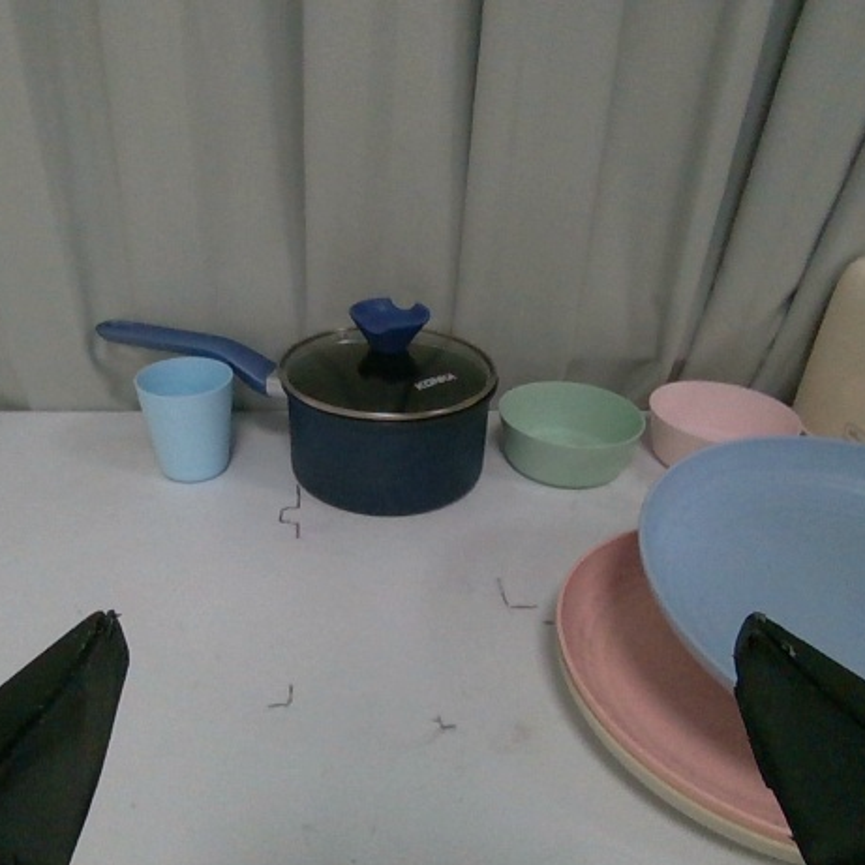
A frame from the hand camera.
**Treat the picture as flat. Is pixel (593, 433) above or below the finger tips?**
Pixel (593, 433) appears above the finger tips in the picture.

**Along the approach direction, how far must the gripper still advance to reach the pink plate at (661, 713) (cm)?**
That'd be 19.8cm.

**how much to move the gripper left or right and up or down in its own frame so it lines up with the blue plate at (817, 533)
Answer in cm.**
Move the gripper 26.0cm to the right and 17.8cm down.

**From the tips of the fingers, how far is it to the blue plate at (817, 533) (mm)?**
Looks like 414mm.

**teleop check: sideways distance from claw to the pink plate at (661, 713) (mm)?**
159mm to the right or so.

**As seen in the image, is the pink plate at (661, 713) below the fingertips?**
Yes.

